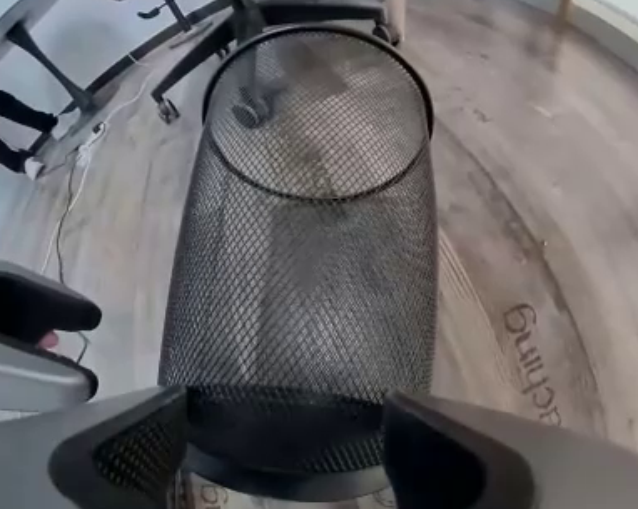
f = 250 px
Question: What is the Euclidean distance between the spot at pixel (x=111, y=224) and the spot at pixel (x=74, y=187)? Report lengths in m. Roughly is fine. Answer in JSON.
Answer: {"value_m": 0.44}

Question: what depth is the spot at pixel (x=111, y=224) at
Report lengths in m. Roughly is fine. Answer in JSON.
Answer: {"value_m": 0.48}

Question: Estimate the camera's range to the spot at pixel (x=291, y=463). Report lengths in m. Roughly is fine. Answer in JSON.
Answer: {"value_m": 0.08}

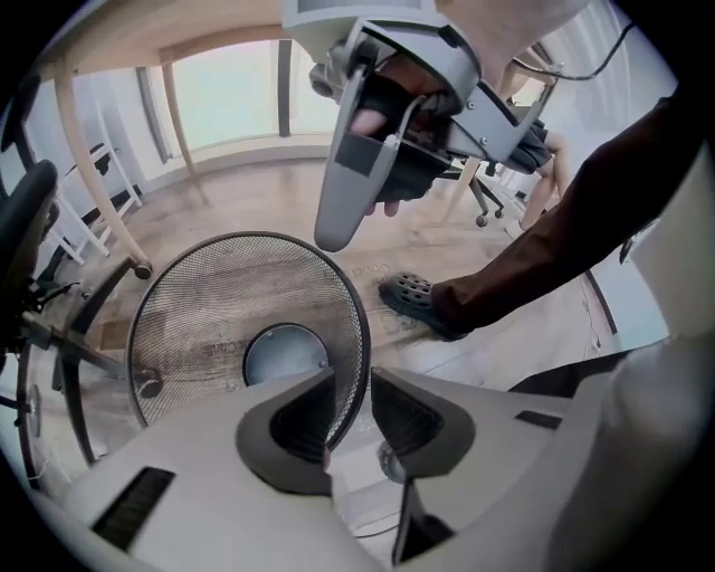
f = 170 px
Question: What is the Euclidean distance between the spot at pixel (x=246, y=164) and the spot at pixel (x=230, y=275)? Report lengths in m. Roughly is fine. Answer in JSON.
Answer: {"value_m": 0.82}

Question: what depth is the wastebasket located at (x=213, y=325) at
Report lengths in m. Roughly is fine. Answer in JSON.
Answer: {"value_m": 0.34}

Question: Estimate the camera's range to the spot at pixel (x=239, y=379). Report lengths in m. Roughly is fine. Answer in JSON.
Answer: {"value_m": 0.30}

